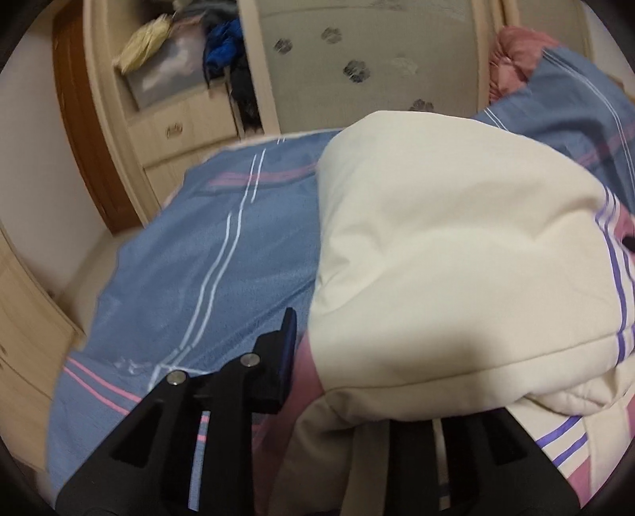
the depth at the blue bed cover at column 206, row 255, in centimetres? About 24.6 centimetres
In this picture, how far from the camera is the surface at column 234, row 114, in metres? About 0.688 metres
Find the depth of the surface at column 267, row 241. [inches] About 9.6 inches
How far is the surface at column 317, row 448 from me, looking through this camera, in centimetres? About 6.4 centimetres
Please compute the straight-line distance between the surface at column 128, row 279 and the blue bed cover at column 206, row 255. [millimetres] About 131 millimetres
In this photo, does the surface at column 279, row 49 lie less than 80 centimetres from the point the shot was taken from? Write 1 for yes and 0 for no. 1
